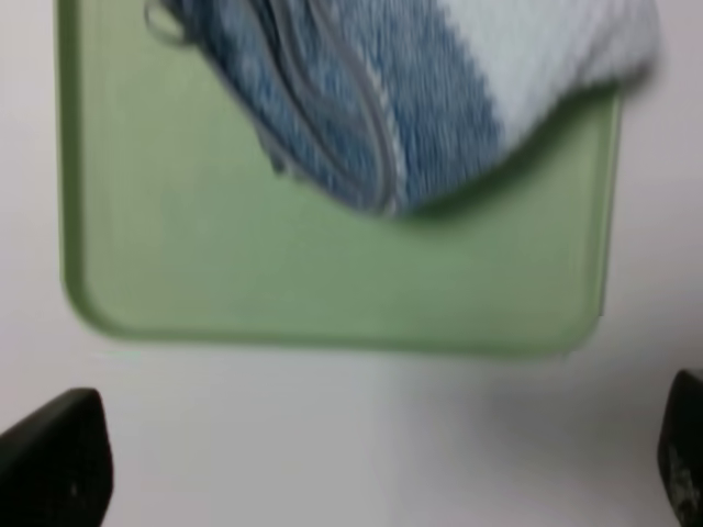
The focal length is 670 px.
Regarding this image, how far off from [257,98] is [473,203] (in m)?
0.118

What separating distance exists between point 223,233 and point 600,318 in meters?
0.196

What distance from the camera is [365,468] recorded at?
0.354m

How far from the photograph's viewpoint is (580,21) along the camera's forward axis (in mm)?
261

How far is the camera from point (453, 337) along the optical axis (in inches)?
13.44

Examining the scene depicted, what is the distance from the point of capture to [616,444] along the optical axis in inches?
13.54

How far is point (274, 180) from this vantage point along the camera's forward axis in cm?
34.0

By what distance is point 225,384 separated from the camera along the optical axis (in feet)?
1.161

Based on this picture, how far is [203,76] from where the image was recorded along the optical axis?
0.337 m

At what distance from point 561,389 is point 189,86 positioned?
0.243 m

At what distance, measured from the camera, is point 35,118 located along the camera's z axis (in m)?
0.347

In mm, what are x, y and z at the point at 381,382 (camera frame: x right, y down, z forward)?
(17, 63, 348)

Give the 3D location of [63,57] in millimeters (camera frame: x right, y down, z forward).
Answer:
(-143, -102, 337)

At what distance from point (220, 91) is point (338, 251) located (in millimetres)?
100

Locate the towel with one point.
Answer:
(417, 88)
